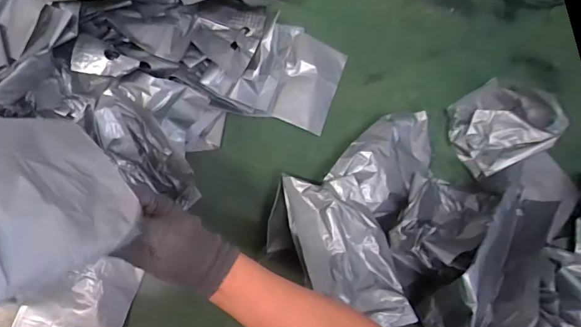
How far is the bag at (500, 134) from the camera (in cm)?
63.2
